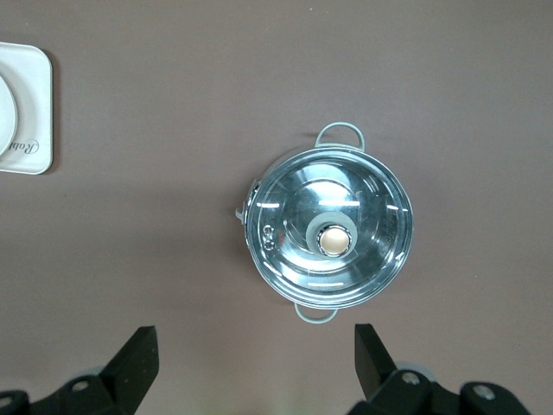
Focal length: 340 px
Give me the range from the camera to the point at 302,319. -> 25.4 inches
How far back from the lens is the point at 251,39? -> 22.3 inches
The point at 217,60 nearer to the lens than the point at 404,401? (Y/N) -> N
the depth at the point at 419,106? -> 22.7 inches
